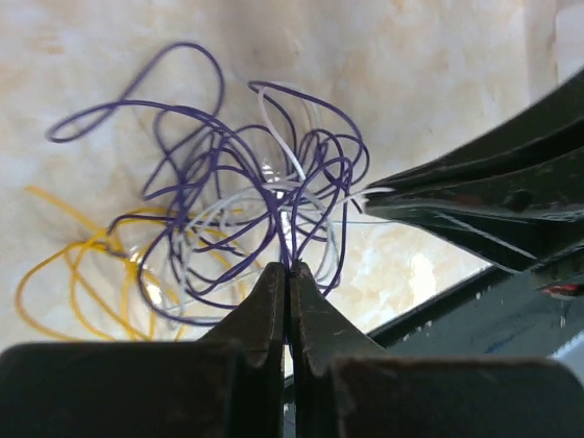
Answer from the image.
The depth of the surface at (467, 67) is twenty-seven centimetres.
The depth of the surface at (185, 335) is twenty-three centimetres.
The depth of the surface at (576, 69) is thirty centimetres.
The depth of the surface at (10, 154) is seventeen centimetres.
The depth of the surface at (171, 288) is twenty-two centimetres.
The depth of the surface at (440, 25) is twenty-five centimetres.
